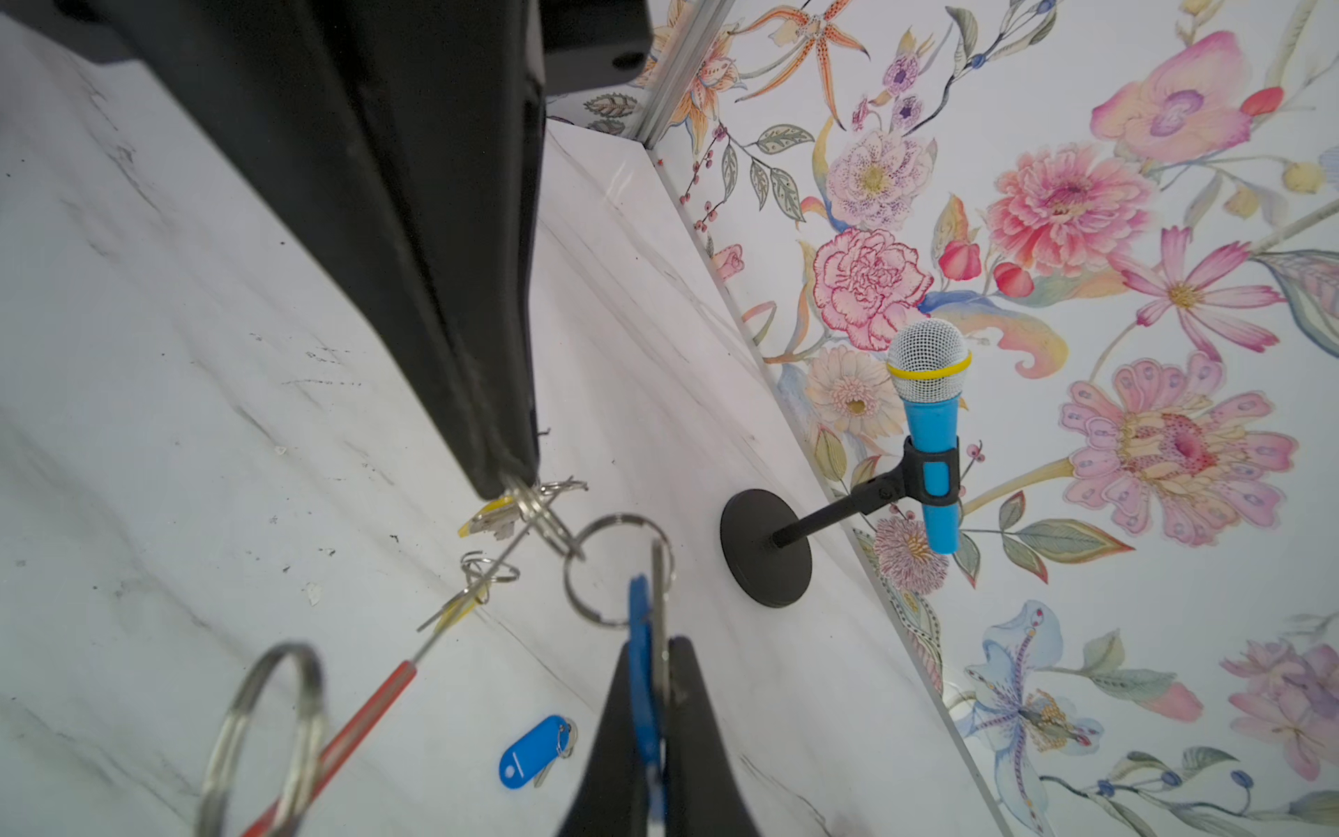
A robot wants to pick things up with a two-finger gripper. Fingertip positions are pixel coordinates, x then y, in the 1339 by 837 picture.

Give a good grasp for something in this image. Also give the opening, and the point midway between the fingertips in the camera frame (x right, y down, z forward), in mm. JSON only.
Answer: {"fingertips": [[349, 667], [416, 737]], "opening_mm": 57, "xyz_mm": [-163, 174, 283]}

